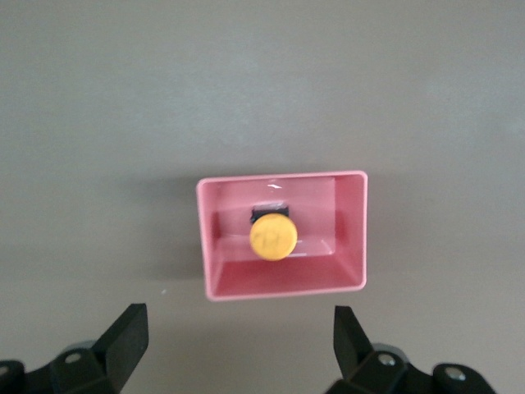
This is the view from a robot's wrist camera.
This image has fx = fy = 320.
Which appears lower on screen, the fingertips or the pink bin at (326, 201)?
the fingertips
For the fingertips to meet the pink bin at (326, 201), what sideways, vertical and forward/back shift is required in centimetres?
8.0 right; 3.5 up; 18.6 forward
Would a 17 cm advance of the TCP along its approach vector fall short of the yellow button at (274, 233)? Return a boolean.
false
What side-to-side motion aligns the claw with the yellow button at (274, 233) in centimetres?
2.0 right
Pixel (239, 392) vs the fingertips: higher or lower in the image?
lower
